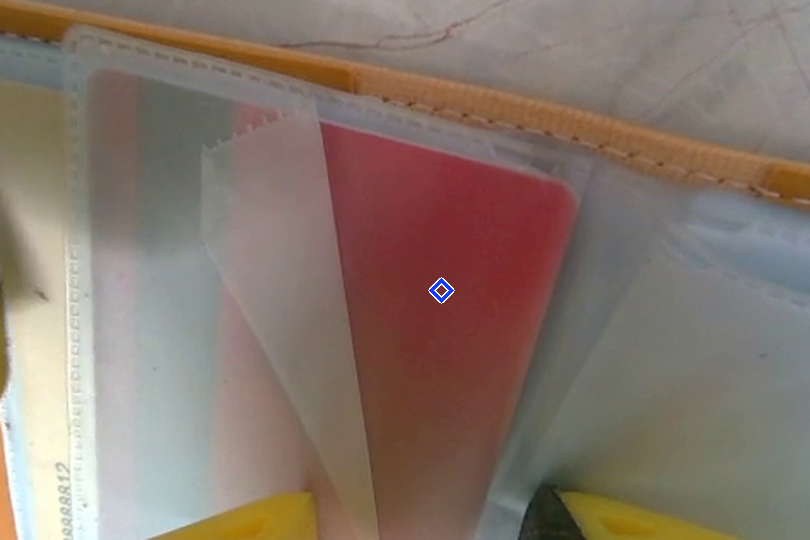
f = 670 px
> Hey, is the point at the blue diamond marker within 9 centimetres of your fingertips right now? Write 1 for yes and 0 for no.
1
